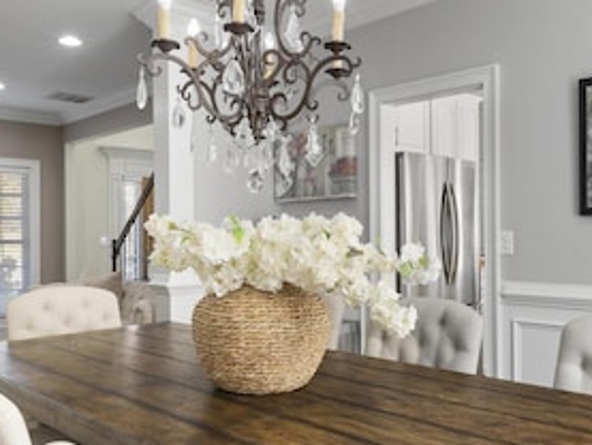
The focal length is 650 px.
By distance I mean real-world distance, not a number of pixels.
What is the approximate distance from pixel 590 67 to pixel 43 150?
6421 millimetres

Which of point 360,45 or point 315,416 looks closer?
point 315,416

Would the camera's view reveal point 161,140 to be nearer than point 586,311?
No

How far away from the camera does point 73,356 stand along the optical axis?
214 cm

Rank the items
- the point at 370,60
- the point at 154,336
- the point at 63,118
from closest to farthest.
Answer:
the point at 154,336 < the point at 370,60 < the point at 63,118

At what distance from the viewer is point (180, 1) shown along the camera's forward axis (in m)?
3.88

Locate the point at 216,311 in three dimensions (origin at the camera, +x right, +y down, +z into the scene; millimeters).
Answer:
(-183, 213, 1575)

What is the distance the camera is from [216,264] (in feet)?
4.97

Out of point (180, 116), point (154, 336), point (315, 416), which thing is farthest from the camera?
point (154, 336)

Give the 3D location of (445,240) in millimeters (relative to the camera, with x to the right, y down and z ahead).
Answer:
(1155, 140, 4897)

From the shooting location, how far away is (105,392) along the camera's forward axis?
5.46 ft

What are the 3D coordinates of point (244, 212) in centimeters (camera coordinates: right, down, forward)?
(-34, -6, 453)

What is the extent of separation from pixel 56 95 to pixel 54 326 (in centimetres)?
439

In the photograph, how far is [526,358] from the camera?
3.10 m

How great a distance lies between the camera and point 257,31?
6.95ft

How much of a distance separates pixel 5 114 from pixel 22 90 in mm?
1053

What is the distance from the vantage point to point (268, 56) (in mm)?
2216

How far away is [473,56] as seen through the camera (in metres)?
3.38

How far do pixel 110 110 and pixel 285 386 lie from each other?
5791 millimetres

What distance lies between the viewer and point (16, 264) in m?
7.57

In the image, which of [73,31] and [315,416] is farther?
[73,31]

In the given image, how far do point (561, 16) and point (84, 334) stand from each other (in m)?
2.53

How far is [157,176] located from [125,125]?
8.80 ft
